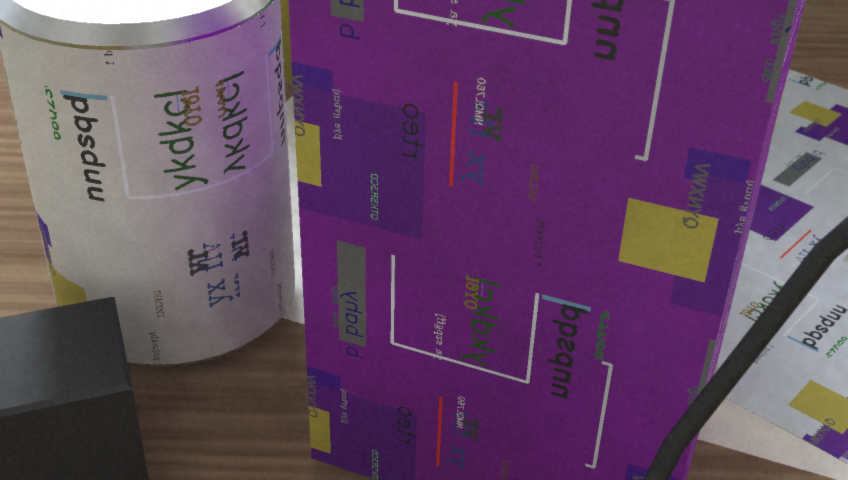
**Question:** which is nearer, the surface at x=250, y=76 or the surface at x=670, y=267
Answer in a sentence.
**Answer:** Between the surface at x=250, y=76 and the surface at x=670, y=267, the one more in the foreground is the surface at x=670, y=267.

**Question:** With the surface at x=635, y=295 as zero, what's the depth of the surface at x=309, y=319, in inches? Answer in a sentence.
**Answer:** From the viewpoint, the surface at x=309, y=319 is farther than the surface at x=635, y=295 by approximately 1.6 inches.

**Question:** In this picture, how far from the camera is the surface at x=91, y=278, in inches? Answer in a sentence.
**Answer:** From the viewpoint of this photo, the surface at x=91, y=278 is 11.9 inches away.

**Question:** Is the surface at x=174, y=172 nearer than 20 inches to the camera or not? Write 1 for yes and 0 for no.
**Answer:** 1

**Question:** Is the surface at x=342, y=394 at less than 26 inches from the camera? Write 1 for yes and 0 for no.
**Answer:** 1

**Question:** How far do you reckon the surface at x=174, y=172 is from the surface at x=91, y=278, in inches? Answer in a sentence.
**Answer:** The straight-line distance between the surface at x=174, y=172 and the surface at x=91, y=278 is 1.8 inches.

